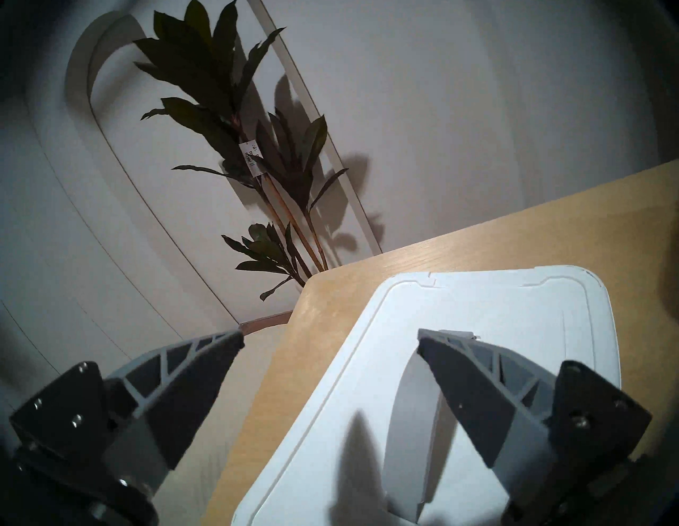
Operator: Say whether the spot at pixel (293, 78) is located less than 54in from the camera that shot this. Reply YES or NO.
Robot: YES
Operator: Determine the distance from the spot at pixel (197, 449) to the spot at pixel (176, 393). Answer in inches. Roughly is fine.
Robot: roughly 73in
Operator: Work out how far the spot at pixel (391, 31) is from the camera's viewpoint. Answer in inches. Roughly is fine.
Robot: Roughly 37in from the viewpoint.
